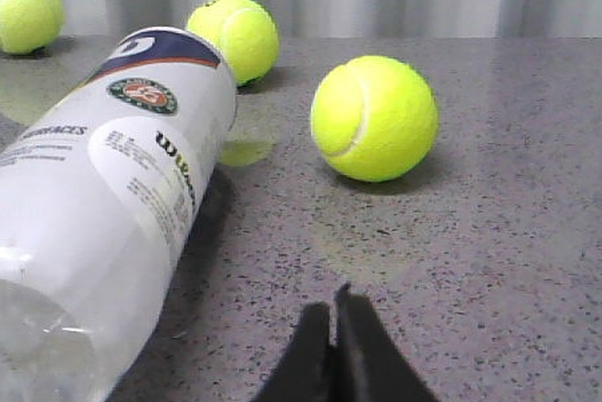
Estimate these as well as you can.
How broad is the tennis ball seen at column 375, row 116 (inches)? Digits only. 2.6
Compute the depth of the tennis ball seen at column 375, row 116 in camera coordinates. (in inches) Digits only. 12.6
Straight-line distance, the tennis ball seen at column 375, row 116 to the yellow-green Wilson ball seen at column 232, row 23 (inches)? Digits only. 7.0
